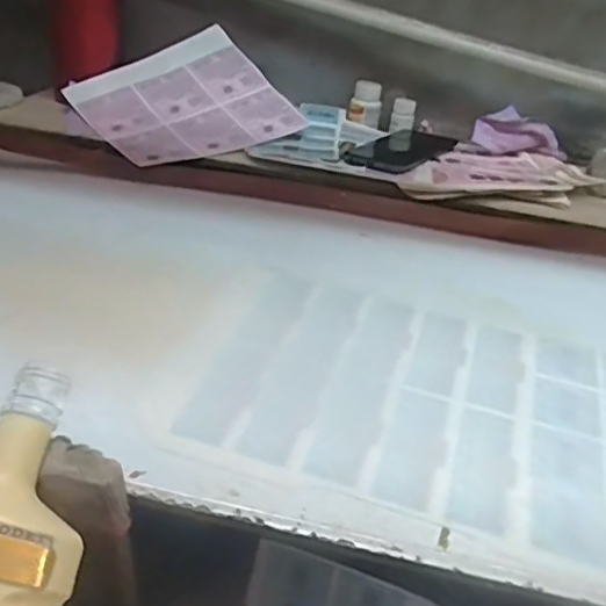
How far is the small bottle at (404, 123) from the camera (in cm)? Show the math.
Opposite edges: (405, 98), (397, 151)
True span: about 7.0 cm
Apparent span = sqrt((405 - 397)^2 + (151 - 98)^2) = 54 px
Focal length: about 650 px
Distance from the camera = focal length * true span / apparent span = 650 * 7.0 / 54 = 84.3 cm
